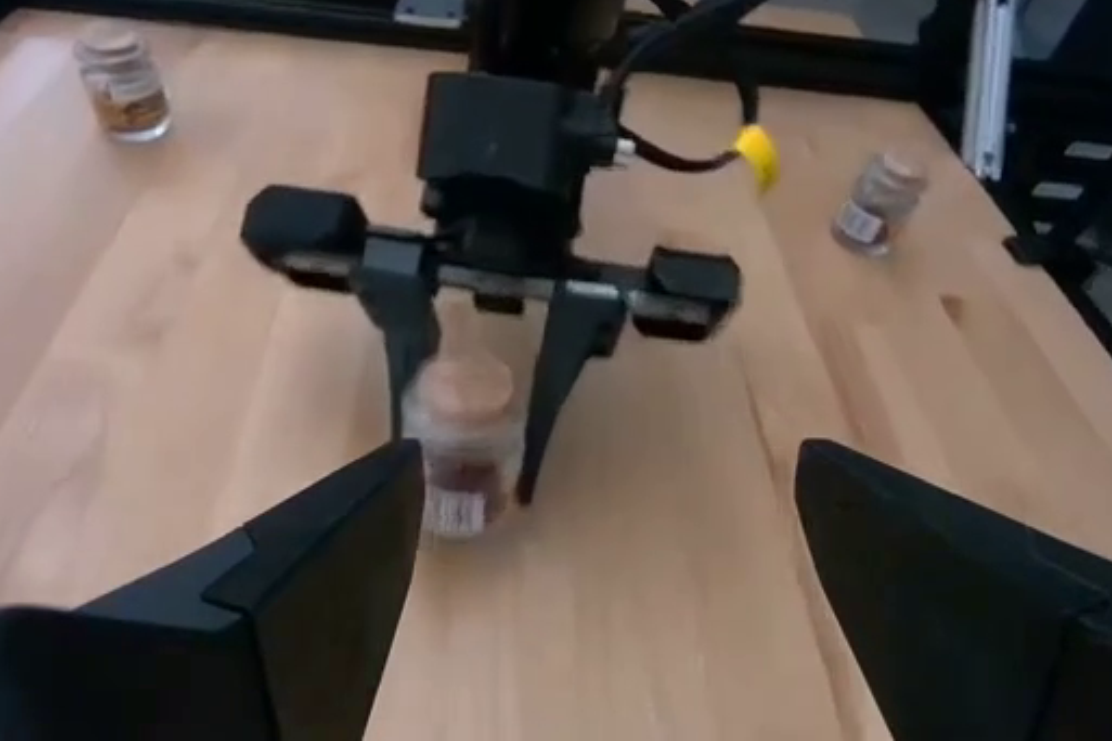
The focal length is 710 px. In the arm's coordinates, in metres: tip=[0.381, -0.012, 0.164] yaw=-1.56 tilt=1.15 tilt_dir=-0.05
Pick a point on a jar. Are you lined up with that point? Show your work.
Jar: at (456, 425)
Spot straight below the gripper: below the image
Gap right in the image: about -0.027 m
Gap up in the image: about 0.072 m
Image right, in the arm's axes = (cos(yaw), sin(yaw)) = (cos(-1.56), sin(-1.56)) = (0.011, -1.000)
Image up, in the arm's axes = (-sin(yaw), cos(yaw)) = (1.000, 0.011)
Move = gap right * image right + gap up * image up = -0.027 * (0.011, -1.000) + 0.072 * (1.000, 0.011) = (0.072, 0.028) m
Goal = tip + move = (0.381, -0.012) + (0.072, 0.028) = (0.453, 0.016) m
Distance to move = sqrt(0.072^2 + 0.028^2) = 0.077 m
Lined up (within 0.02 m)? 0.077 >= 0.02, so no
